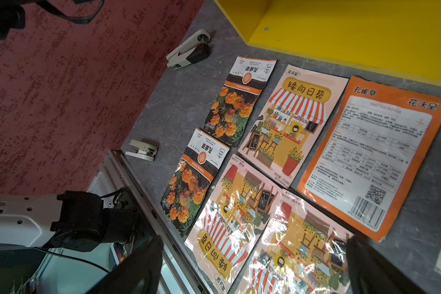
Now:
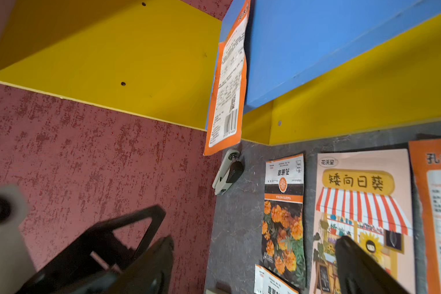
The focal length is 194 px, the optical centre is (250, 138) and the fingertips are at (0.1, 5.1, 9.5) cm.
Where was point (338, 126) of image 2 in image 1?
[313, 50]
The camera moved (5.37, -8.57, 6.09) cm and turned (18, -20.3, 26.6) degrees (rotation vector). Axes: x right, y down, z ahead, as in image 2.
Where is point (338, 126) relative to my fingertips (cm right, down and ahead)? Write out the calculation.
Same point in image 1: (313, 50)
Lens distortion: small, but non-square pixels can throw off triangulation
Depth ≈ 25.4 cm
Right of the camera ≈ 11.5 cm
Down from the camera ≈ -1.4 cm
From the fingertips = (right, down, depth) - fingertips = (11.5, -1.4, 25.4) - (0.1, 5.1, 9.5) = (11.4, -6.5, 15.9) cm
If I closed now, would that point be between the fingertips? no
